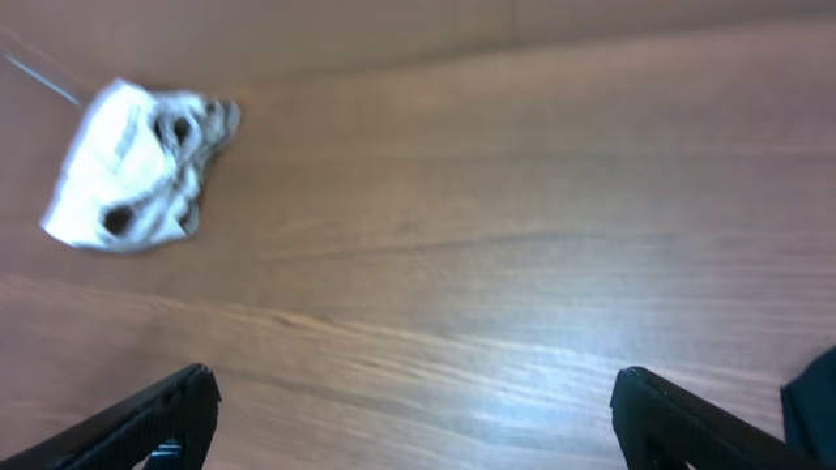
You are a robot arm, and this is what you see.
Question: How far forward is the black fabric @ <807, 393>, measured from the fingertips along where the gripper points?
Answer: 16.8 centimeters from the fingertips.

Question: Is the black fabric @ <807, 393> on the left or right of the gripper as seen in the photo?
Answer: My answer: right.

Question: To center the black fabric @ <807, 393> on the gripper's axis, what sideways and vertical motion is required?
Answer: You'd move 29.5 centimeters right and 17.0 centimeters down.

